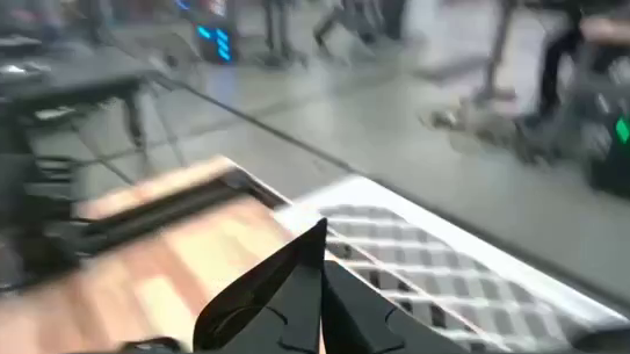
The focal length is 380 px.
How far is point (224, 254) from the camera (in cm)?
59.9
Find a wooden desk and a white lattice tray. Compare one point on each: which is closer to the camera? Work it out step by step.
Wooden desk: at (144, 289), depth ≈ 54.2 cm
White lattice tray: at (435, 273), depth ≈ 34.8 cm
Depths: 34.8 < 54.2
Answer: white lattice tray
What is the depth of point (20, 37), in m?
0.521
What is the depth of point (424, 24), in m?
5.041
